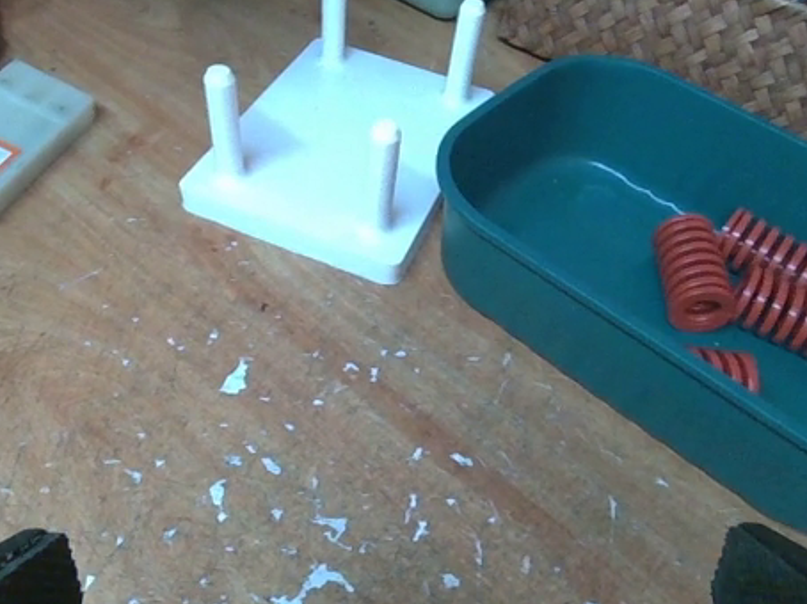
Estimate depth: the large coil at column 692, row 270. Roughly 31.8 centimeters.
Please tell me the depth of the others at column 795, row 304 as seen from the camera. Roughly 31.1 centimeters.
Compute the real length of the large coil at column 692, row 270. Roughly 5.8 centimeters.
